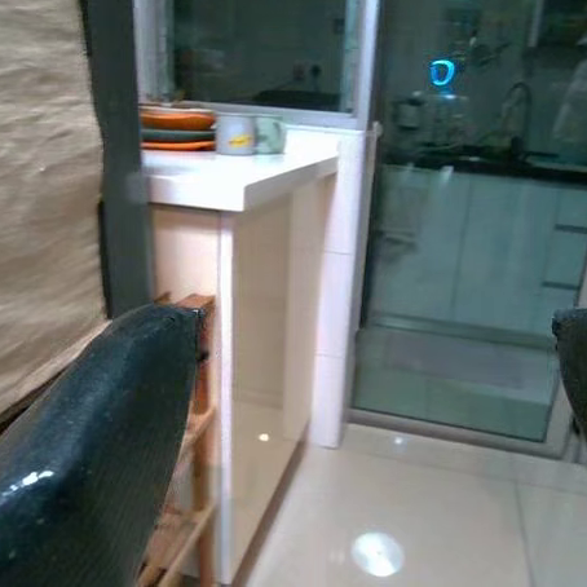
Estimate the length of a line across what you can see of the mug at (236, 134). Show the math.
Physical size ≈ 7.4 cm
Edge pixels: (216, 134), (255, 134)
Size in the image = 255 - 216 = 39 px
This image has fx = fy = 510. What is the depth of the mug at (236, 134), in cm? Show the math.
Depth = focal length × physical size / size in the image = 510 × 7.4 / 39 = 96.8 cm
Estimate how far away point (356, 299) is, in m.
1.230
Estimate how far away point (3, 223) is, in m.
0.383
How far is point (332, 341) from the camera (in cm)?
121.0
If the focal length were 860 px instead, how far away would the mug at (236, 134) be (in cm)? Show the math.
Depth = focal length × physical size / size in the image = 860 × 7.4 / 39 = 163.2 cm
